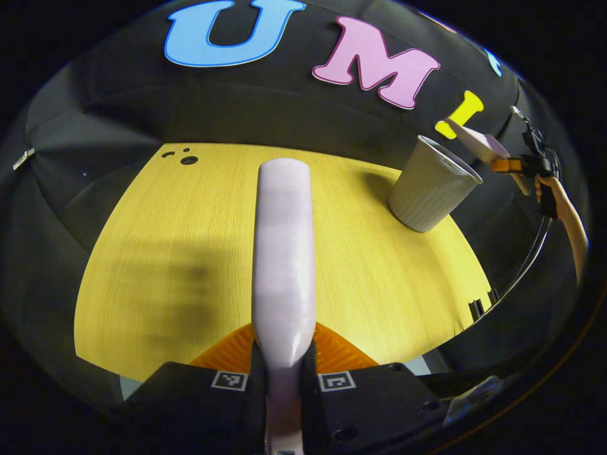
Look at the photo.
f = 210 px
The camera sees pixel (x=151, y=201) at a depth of 14.1 inches.
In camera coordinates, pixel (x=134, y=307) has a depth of 8.2 inches.
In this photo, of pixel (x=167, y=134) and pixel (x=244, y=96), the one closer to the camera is pixel (x=244, y=96).
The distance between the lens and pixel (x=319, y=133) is 22.7 inches.
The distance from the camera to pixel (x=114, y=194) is 17.9 inches.
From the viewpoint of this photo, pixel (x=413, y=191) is 17.0 inches away.
